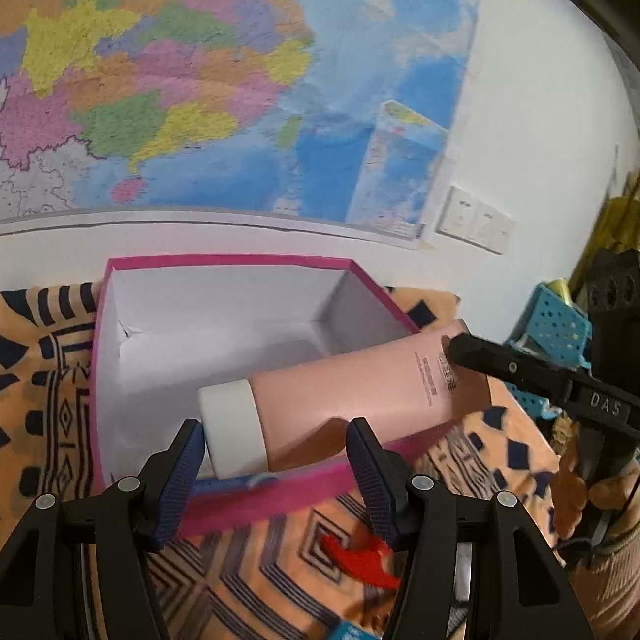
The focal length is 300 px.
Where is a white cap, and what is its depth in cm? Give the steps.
Position in the image: (230, 416)
Edge pixels: (223, 383), (242, 475)
Size in the image = sqrt((242 - 223)^2 + (475 - 383)^2) = 94 px
Real size ≈ 3.9 cm
Depth = focal length * real size / size in the image = 300 * 3.9 / 94 = 12.4 cm
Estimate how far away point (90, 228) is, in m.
0.277
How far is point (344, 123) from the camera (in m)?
0.281
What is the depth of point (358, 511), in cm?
24.3
